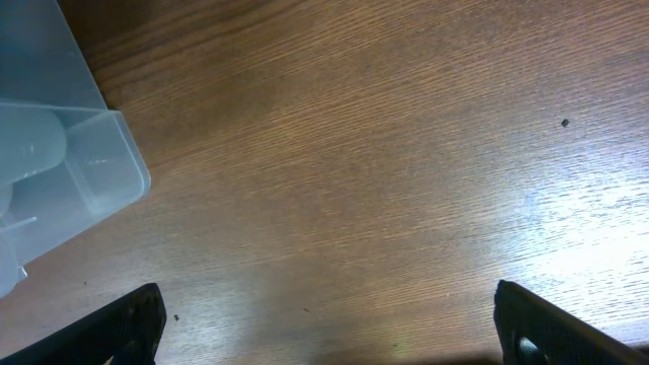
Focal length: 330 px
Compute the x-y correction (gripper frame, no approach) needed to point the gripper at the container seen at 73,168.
Left: 22.5cm; down: 4.1cm.

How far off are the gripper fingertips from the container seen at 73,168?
30.4cm.

